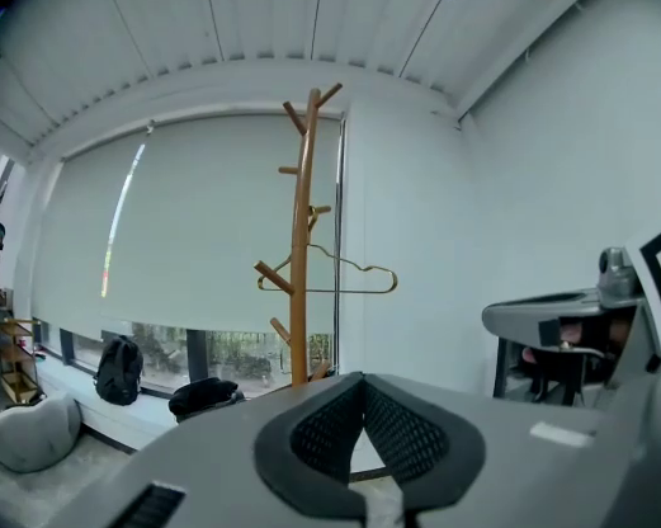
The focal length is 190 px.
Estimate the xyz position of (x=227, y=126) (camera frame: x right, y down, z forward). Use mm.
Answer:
(-812, -1066, 1258)

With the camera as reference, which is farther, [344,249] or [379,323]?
[344,249]

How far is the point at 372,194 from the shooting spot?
104.5 centimetres

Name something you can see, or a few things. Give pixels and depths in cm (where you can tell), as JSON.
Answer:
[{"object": "stand", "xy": [303, 234], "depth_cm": 39.3}, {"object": "hanger", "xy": [341, 272]}]

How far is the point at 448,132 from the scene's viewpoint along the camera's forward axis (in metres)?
1.243

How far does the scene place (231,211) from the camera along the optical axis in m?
1.141

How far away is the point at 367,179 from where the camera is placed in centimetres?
106.2

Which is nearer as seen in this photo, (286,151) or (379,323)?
(379,323)

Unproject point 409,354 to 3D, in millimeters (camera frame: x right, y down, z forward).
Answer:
(414, 486, 898)

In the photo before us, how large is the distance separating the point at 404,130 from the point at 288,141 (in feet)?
2.712

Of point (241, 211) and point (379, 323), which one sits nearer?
point (379, 323)

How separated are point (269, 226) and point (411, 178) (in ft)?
3.041

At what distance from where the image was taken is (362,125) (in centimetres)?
114.8

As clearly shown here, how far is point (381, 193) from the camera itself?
105.2 centimetres

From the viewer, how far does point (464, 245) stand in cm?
105.3

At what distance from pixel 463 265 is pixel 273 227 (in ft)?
3.931

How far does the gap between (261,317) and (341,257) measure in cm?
57.6

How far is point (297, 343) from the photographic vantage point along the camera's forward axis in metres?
0.352
